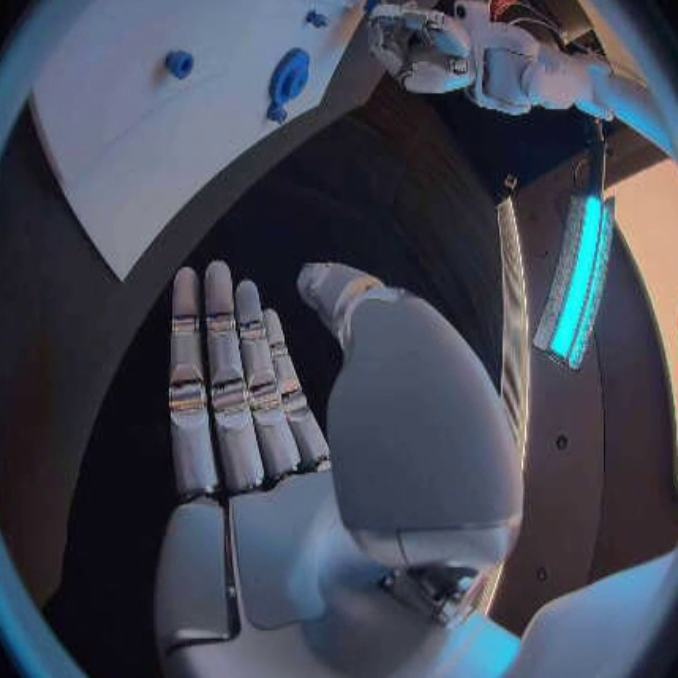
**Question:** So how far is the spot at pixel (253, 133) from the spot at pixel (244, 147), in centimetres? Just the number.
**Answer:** 1.9

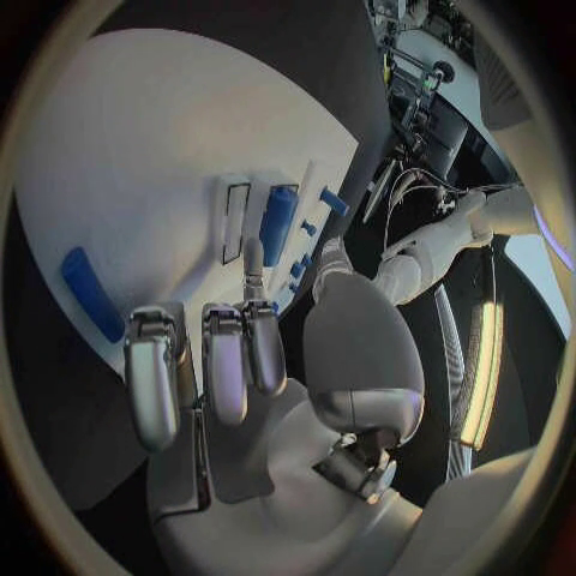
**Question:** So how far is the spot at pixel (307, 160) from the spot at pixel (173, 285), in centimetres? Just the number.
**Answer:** 16.6

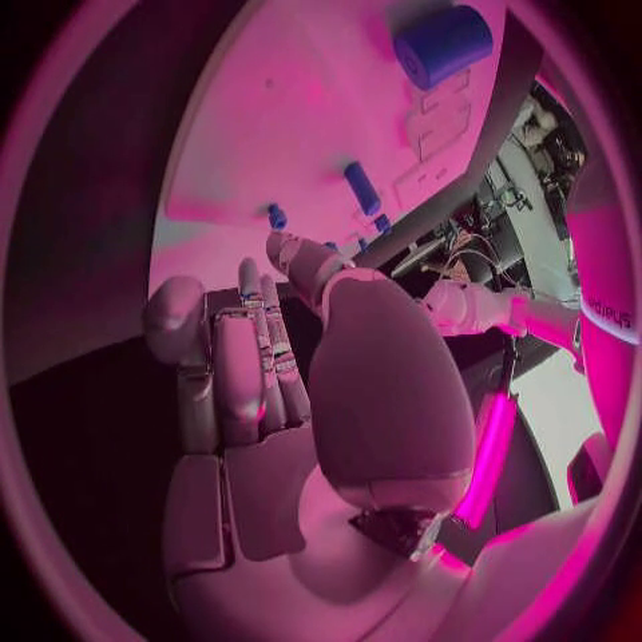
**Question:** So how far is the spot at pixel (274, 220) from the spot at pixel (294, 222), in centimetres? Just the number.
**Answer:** 5.4

